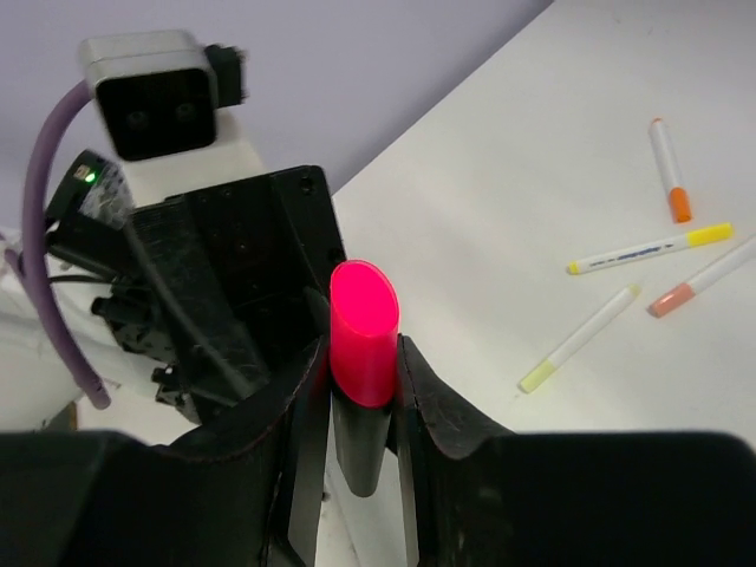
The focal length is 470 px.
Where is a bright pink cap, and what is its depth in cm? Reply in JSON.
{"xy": [363, 295], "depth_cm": 11.7}
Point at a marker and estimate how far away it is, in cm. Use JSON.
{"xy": [715, 233], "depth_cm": 35.9}
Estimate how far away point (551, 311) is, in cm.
40.6
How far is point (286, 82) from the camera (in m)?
0.605
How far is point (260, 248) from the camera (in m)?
0.198
